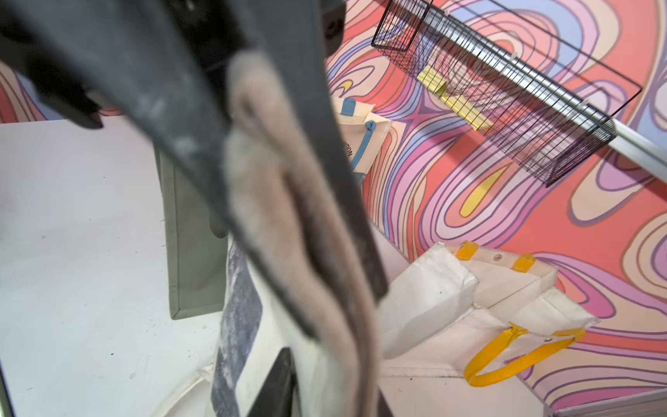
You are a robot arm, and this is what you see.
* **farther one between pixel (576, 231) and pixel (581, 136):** Pixel (576, 231)
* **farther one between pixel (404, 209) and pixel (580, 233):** Pixel (404, 209)
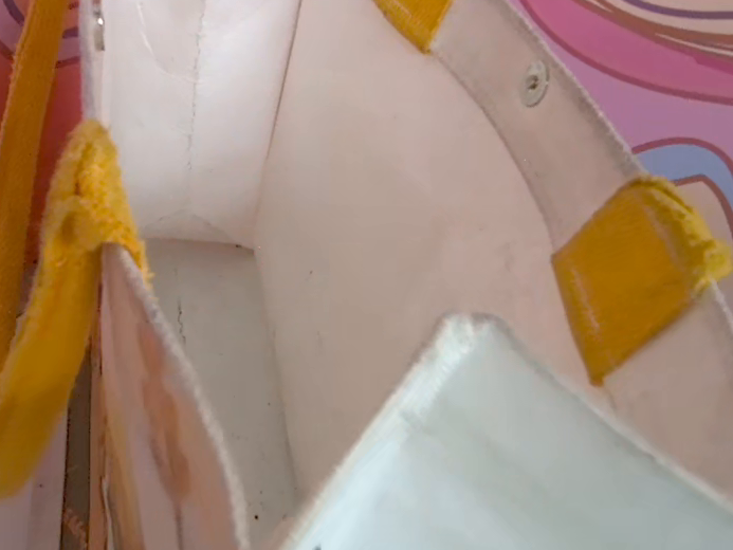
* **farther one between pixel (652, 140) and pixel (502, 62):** Pixel (652, 140)
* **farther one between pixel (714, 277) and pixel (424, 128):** Pixel (424, 128)
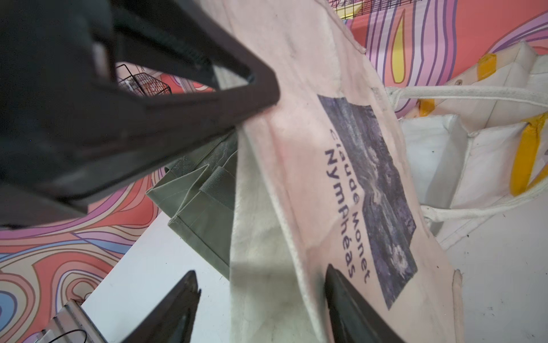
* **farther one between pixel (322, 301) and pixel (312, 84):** Pixel (312, 84)
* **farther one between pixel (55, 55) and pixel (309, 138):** Pixel (309, 138)
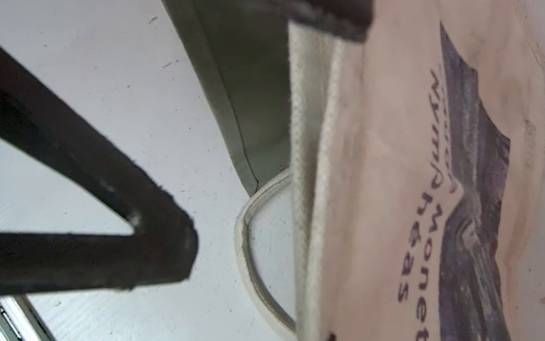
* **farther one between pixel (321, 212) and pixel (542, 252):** Pixel (542, 252)
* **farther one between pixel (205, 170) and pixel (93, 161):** Pixel (205, 170)
